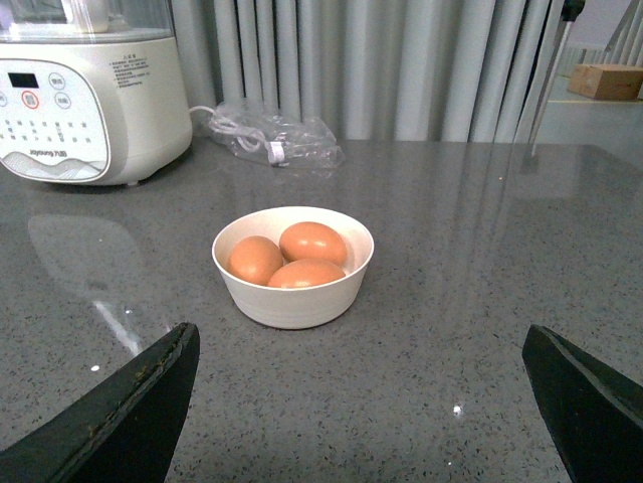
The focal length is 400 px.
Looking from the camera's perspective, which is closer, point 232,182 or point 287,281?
point 287,281

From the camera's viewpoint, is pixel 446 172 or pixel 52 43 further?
pixel 446 172

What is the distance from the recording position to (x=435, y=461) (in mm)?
201

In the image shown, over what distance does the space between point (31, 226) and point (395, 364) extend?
1.305ft

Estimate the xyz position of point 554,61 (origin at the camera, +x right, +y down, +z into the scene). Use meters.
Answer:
(0.377, -0.301, 0.645)

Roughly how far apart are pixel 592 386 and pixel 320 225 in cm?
25.9

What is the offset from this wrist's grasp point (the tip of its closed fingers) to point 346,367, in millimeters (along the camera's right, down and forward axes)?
(7, 54, 153)

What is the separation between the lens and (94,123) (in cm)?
42.7

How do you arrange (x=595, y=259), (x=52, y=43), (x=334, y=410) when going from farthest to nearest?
(x=52, y=43)
(x=595, y=259)
(x=334, y=410)

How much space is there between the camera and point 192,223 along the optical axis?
42.1 cm

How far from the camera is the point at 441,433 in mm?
214

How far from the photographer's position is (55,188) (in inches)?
19.58

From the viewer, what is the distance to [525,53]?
2.013ft

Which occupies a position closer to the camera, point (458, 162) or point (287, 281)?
point (287, 281)

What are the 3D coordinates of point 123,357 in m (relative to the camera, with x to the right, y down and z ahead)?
(-0.130, 0.073, 0.259)

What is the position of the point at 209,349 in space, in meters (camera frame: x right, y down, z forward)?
(-0.075, 0.068, 0.265)

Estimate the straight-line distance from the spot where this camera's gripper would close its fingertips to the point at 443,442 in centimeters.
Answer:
14.7

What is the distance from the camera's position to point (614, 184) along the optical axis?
0.519 metres

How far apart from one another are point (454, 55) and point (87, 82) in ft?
1.745

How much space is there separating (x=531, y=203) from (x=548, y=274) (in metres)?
0.156

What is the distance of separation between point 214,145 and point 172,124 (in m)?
0.132

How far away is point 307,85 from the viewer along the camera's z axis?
0.656 m

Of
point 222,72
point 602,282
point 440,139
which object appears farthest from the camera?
point 440,139

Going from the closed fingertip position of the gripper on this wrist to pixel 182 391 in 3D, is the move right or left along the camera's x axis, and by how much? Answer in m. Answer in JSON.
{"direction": "left", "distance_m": 0.040}

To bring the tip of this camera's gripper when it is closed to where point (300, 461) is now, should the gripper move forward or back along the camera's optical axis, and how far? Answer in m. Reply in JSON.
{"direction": "forward", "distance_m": 0.101}

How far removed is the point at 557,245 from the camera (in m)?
0.386

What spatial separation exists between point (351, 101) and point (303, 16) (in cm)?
14.9
